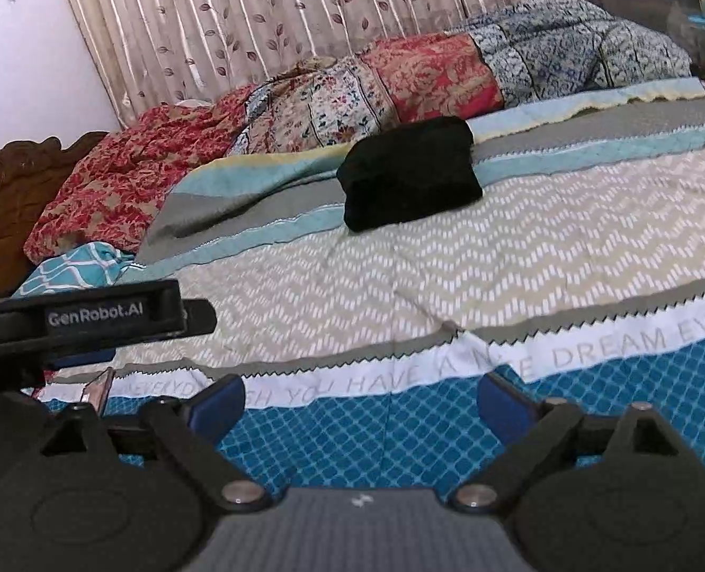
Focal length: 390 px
### For this image, is the spot at pixel 530,244 less than 600 millimeters away from the camera?
yes

### From the camera, how far is the spot at pixel 196,360 in millimeters?
around 425 millimeters

### What depth would a depth sensor at the camera report for the pants at 411,181 in millimeters?
around 494 millimeters

### the depth at the spot at pixel 395,26 in millimeters?
around 1150 millimeters

### how about the spot at pixel 257,453, is it farther than 200 millimeters from the camera
yes

### Depth ordering question: the spot at pixel 86,244 in front of the spot at pixel 250,251 relative to the camera?
no

